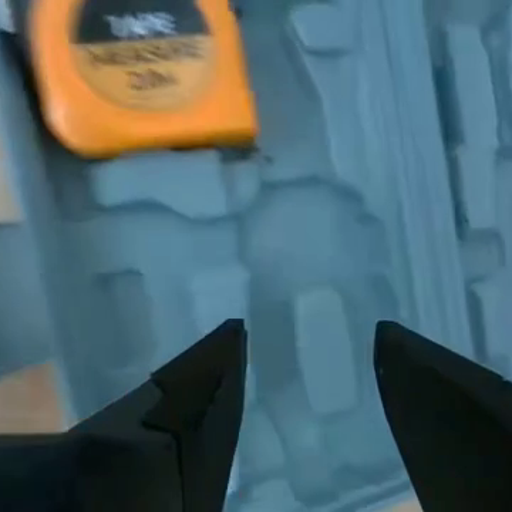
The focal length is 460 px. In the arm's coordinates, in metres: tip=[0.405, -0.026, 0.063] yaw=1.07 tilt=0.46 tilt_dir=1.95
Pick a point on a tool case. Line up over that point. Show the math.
Tool case: at (441, 204)
Going straight down, the gripper lands at: (262, 316)
Error right in the picture ≈ 0.066 m
Error up in the picture ≈ 0.040 m
Picture right, in the arm's axes = (cos(yaw), sin(yaw)) = (cos(1.07), sin(1.07)) = (0.480, 0.877)
Picture up, in the arm's axes = (-sin(yaw), cos(yaw)) = (-0.877, 0.480)
Move = error right × picture right + error up × picture up = 0.066 × (0.480, 0.877) + 0.040 × (-0.877, 0.480) = (-0.003, 0.077) m
Target = tip + move = (0.405, -0.026) + (-0.003, 0.077) = (0.402, 0.051) m
Length of the move = √((-0.003)² + 0.077²) = 0.077 m
Lined up before moving (within 0.02 m)? 0.077 ≥ 0.02, so no
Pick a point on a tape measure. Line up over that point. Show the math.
Tape measure: at (138, 59)
Going straight down, the gripper lands at: (262, 316)
Error right in the picture ≈ -0.041 m
Error up in the picture ≈ 0.078 m
Picture right, in the arm's axes = (cos(yaw), sin(yaw)) = (cos(1.07), sin(1.07)) = (0.480, 0.877)
Picture up, in the arm's axes = (-sin(yaw), cos(yaw)) = (-0.877, 0.480)
Move = error right × picture right + error up × picture up = -0.041 × (0.480, 0.877) + 0.078 × (-0.877, 0.480) = (-0.088, 0.001) m
Target = tip + move = (0.405, -0.026) + (-0.088, 0.001) = (0.317, -0.025) m
Length of the move = √((-0.088)² + 0.001²) = 0.088 m
Lined up before moving (within 0.02 m)? 0.088 ≥ 0.02, so no
